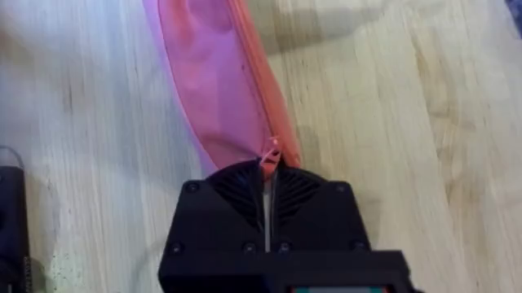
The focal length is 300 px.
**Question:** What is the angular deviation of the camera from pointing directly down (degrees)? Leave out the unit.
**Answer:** 7

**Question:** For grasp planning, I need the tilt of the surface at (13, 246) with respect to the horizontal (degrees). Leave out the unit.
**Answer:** 21

